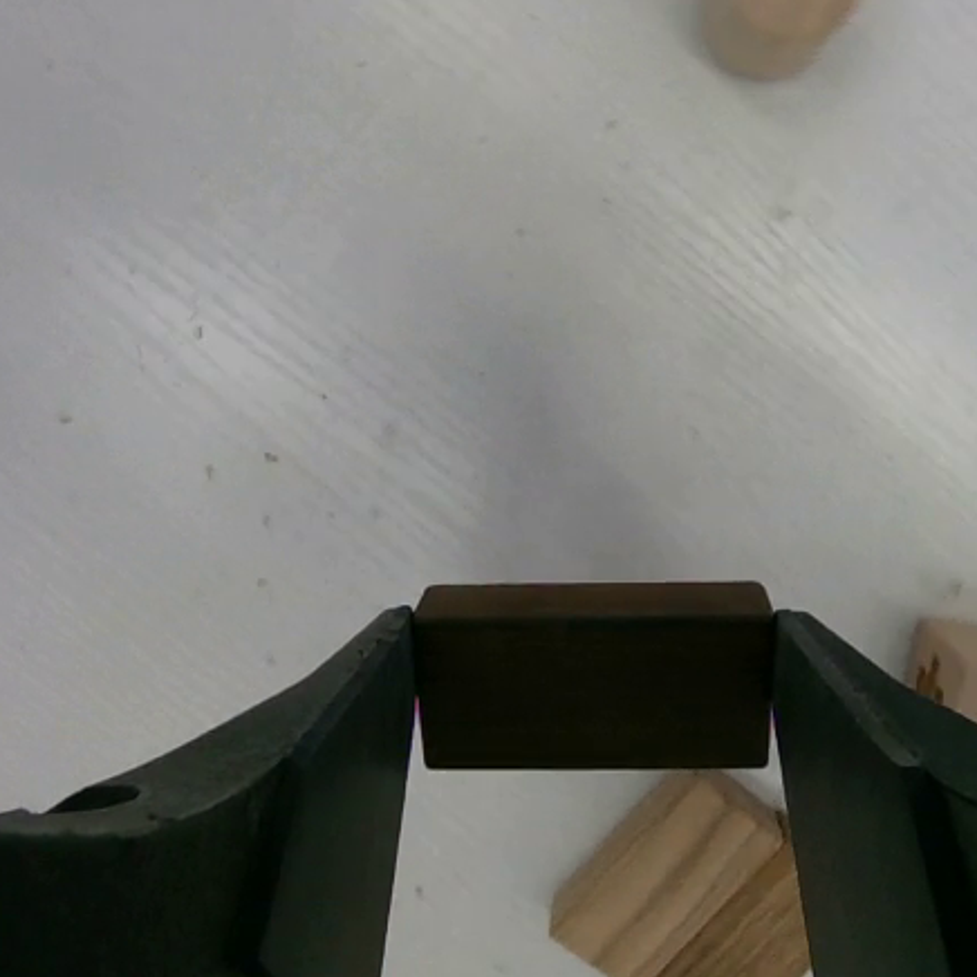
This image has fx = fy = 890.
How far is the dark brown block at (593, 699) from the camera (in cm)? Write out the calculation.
True span ~ 3.1 cm
Opposite edges: (593, 585), (593, 767)
Span in pixels = 767 - 585 = 182 px
Distance from the camera = focal length * true span / span in pixels = 890 * 3.1 / 182 = 15.2 cm
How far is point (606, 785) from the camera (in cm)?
22.9
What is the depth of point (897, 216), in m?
0.199
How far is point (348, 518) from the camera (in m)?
0.213
